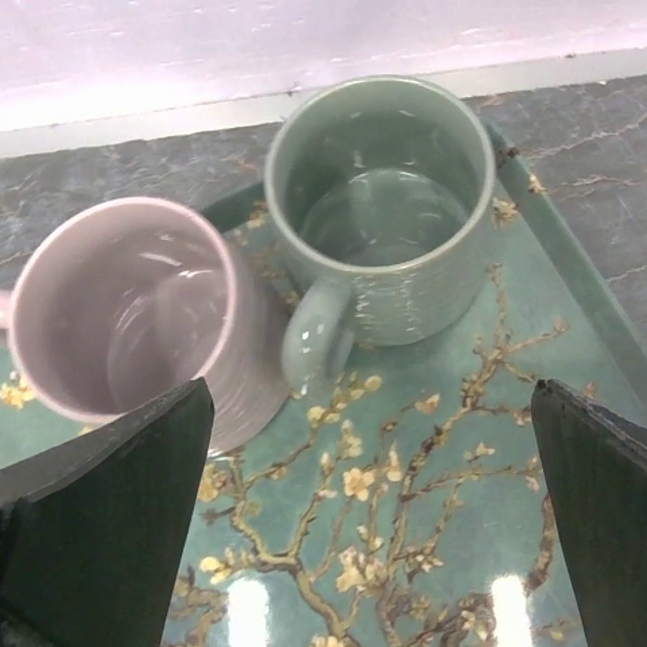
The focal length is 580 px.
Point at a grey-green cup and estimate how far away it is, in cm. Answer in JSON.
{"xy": [380, 155], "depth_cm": 30.5}
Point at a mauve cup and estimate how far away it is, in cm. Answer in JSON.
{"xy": [138, 310], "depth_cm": 30.5}
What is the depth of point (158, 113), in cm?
35.1
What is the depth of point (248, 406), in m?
0.25
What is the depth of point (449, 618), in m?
0.26
